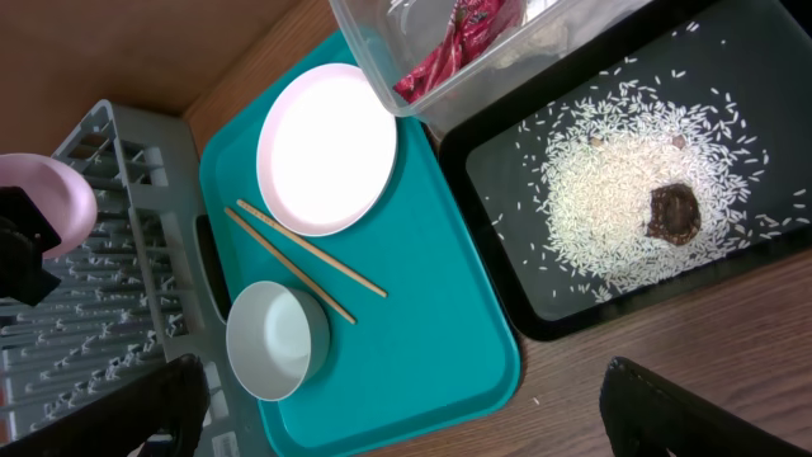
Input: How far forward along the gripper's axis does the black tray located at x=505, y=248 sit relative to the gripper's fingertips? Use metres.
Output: roughly 0.246 metres
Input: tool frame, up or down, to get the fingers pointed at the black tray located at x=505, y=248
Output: down
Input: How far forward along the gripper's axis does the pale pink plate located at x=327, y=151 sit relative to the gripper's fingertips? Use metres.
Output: roughly 0.375 metres
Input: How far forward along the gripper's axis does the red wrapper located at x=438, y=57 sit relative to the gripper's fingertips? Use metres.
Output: roughly 0.272 metres
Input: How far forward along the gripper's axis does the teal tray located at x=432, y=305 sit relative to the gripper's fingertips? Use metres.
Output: roughly 0.250 metres
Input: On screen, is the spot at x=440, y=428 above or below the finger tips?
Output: below
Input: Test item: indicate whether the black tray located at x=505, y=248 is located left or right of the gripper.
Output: right
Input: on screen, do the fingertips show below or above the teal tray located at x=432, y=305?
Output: below
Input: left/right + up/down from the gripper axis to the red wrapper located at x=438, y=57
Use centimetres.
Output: 2.6 centimetres right; 5.8 centimetres up
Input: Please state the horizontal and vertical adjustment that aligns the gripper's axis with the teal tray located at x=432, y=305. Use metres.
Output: 0.026 metres right; 0.157 metres down
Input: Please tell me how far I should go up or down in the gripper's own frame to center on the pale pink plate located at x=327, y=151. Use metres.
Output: 0.042 metres down
